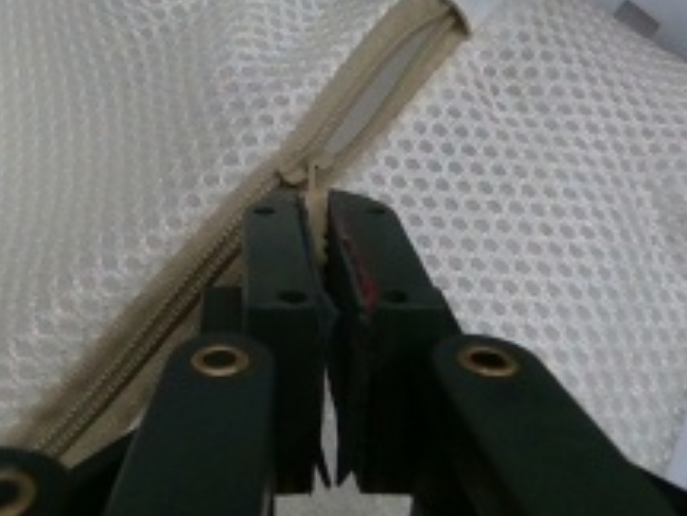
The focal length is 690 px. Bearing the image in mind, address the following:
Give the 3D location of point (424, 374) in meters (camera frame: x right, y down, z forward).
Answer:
(0.008, 0.012, 0.073)

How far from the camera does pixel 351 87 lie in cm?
13.5

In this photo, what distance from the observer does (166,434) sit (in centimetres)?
6.0

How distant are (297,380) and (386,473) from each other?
0.014 m

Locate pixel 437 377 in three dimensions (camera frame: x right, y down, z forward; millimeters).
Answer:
(9, 11, 69)

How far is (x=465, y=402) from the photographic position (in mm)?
65

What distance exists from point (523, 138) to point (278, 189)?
50mm

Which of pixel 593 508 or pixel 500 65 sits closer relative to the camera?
pixel 593 508

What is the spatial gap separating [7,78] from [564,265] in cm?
13.4

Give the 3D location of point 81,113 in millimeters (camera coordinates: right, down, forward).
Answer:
(-62, -34, 154)

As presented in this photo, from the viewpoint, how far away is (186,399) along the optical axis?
6.5cm

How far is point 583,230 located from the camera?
131mm

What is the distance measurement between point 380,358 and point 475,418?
0.016 m

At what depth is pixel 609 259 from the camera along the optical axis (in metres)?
0.131

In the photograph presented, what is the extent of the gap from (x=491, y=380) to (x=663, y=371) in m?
0.071

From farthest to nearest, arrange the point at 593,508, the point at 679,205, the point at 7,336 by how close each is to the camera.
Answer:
the point at 679,205 > the point at 7,336 > the point at 593,508

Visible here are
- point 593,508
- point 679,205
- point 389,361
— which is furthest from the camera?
point 679,205

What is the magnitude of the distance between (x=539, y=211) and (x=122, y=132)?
0.087 meters

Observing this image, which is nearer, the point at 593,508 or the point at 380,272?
the point at 593,508

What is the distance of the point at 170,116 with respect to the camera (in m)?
0.142

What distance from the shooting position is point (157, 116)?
0.145 metres

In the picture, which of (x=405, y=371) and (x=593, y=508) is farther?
(x=405, y=371)

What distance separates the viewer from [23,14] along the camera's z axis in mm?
164
